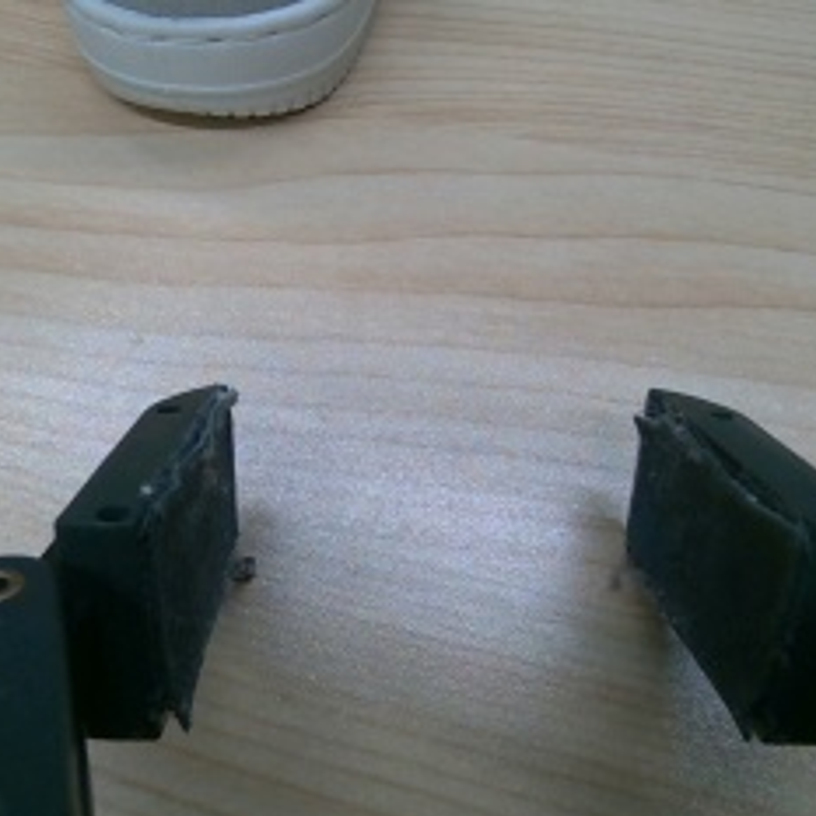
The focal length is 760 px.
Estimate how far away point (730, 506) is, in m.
0.073
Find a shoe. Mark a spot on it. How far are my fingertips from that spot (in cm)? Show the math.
Where the fingertips would meet: at (433, 464), depth ≈ 11.2 cm
Shoe: at (190, 57), depth ≈ 13.4 cm
Ahead = object depth - fingertip depth = 13.4 - 11.2 = 2.2 cm
Right of the fingertips ≈ -4.1 cm
Down from the fingertips ≈ -7.1 cm
Distance = sqrt(ahead^2 + right^2 + down^2) = sqrt(2.2^2 + (-4.1)^2 + (-7.1)^2) = 8.5 cm
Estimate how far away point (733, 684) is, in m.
0.072
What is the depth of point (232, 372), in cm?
12.1
